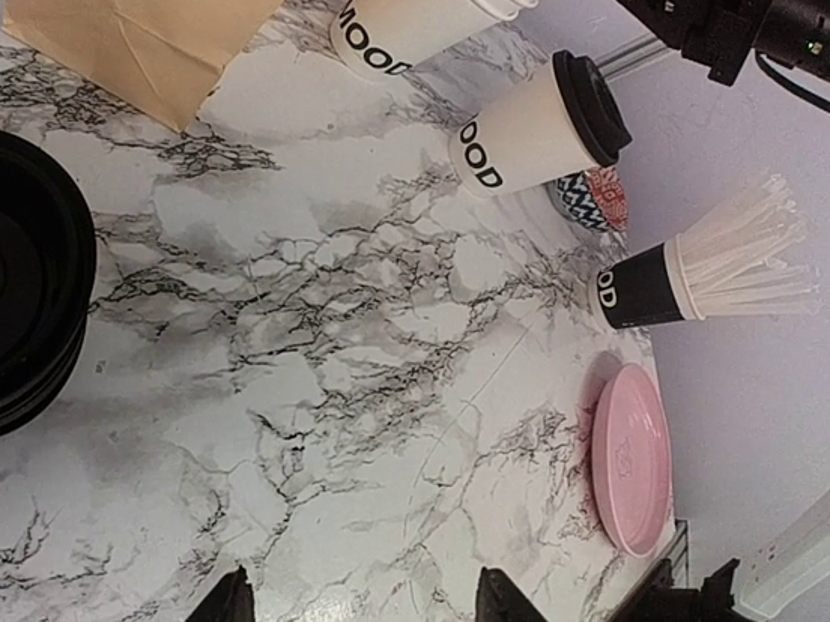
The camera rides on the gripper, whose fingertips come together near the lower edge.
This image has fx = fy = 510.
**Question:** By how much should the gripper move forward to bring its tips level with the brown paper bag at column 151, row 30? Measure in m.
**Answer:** roughly 0.139 m

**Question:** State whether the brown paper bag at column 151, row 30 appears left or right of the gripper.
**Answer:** left

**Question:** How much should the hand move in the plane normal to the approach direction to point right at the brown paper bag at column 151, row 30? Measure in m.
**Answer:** left 0.085 m, up 0.128 m

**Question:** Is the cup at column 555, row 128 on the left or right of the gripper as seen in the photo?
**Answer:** right

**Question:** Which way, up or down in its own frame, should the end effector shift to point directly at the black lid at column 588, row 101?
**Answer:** up

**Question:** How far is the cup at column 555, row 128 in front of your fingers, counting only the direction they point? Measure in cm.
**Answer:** roughly 26.7 cm

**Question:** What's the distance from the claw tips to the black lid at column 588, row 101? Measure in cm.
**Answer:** roughly 31.8 cm

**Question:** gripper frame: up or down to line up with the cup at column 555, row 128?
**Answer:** up

